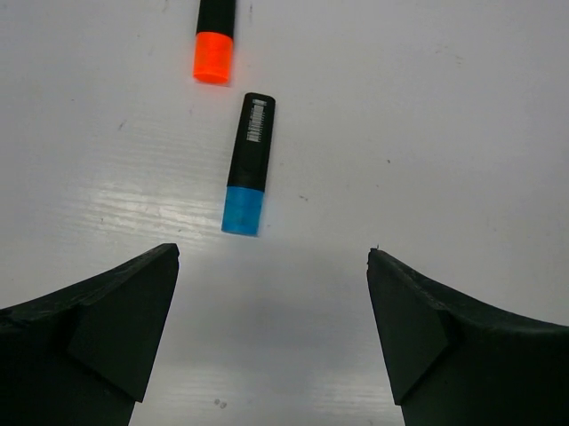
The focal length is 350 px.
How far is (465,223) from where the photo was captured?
11.33 inches

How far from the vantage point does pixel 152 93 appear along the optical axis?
255 mm

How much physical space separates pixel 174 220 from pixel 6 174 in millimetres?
116

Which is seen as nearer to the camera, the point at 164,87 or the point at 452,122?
the point at 164,87

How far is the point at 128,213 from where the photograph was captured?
24.5 cm

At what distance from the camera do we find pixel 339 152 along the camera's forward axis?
0.275 m

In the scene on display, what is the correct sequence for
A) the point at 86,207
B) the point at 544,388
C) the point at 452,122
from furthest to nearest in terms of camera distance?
the point at 452,122 > the point at 86,207 > the point at 544,388

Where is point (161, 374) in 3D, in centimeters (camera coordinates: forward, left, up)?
(24.0, 8.5, -11.0)

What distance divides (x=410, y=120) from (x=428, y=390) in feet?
0.812

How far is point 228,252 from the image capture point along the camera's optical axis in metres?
0.254

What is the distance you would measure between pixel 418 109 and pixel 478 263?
0.137 meters

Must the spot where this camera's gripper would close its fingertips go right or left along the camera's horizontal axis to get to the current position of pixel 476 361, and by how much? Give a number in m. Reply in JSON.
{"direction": "right", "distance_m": 0.041}

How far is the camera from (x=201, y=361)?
0.245m

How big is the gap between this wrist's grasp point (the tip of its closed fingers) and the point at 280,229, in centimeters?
11.3

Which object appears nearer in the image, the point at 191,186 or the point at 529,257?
the point at 191,186

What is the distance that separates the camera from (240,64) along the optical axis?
268 mm

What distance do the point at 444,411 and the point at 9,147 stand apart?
0.949 feet

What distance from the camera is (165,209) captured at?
9.84 inches

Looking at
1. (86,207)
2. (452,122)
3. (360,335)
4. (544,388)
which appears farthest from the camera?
(452,122)

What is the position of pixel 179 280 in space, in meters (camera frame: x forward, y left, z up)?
(0.247, 0.075, -0.046)

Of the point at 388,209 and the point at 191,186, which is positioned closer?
the point at 191,186

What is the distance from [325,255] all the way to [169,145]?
142mm

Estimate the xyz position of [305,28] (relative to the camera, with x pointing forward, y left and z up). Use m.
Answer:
(0.280, -0.017, 0.151)

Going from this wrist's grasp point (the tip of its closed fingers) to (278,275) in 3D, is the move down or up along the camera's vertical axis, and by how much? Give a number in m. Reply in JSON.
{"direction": "down", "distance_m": 0.027}

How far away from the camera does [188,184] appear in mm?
254

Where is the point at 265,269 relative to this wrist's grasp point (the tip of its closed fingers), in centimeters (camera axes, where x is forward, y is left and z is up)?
(10.8, 0.8, -2.3)

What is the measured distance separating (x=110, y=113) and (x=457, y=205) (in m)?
0.279
